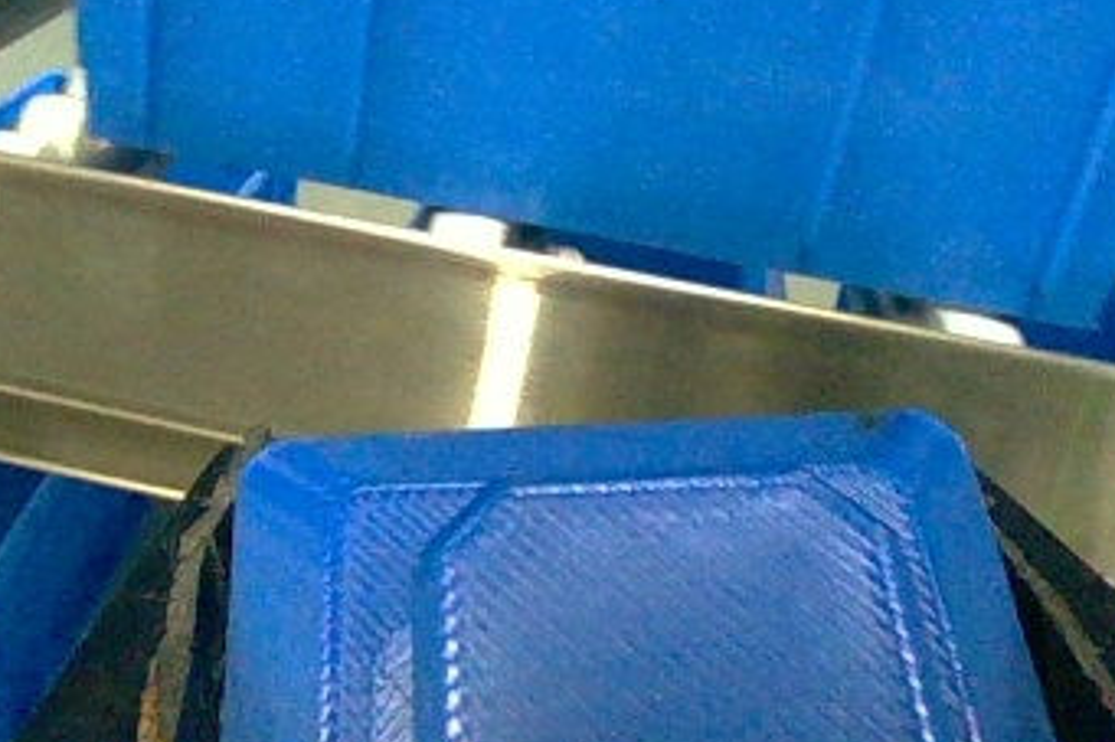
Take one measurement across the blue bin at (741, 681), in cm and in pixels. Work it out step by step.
Real span ≈ 4.5 cm
Opposite edges: (227, 681), (1034, 681)
Span in the image = 1034 − 227 = 807 px
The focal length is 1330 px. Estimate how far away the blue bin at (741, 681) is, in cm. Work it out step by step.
Depth = focal length × real span ÷ span in the image = 1330 × 4.5 ÷ 807 = 7.4 cm
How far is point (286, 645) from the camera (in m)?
0.071
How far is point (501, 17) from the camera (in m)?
0.367
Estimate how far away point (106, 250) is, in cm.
34.5
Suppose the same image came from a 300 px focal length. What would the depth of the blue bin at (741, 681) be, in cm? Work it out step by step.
Depth = focal length × real span ÷ span in the image = 300 × 4.5 ÷ 807 = 1.7 cm
